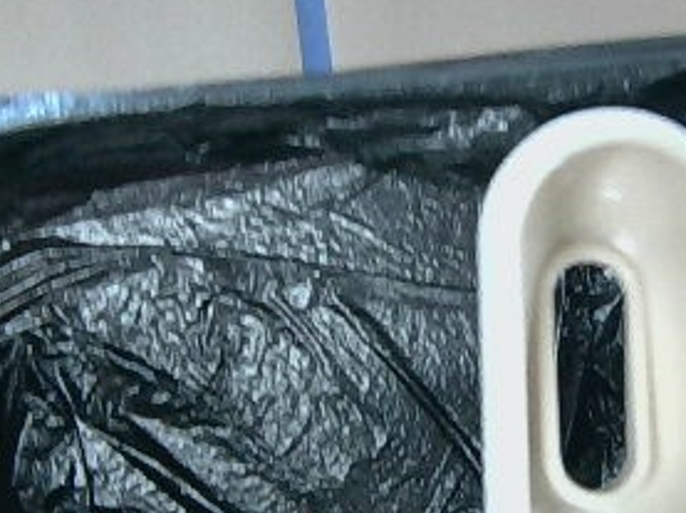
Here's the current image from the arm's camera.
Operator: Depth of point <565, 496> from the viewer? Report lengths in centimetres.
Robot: 15.6cm.
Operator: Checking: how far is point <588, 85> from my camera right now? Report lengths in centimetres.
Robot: 31.2cm.
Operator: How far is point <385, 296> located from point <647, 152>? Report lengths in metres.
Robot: 0.220m.
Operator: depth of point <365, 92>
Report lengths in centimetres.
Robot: 31.4cm.
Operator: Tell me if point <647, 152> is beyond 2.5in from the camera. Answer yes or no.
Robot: Yes.
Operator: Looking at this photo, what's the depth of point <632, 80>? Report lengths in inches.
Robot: 12.2in.
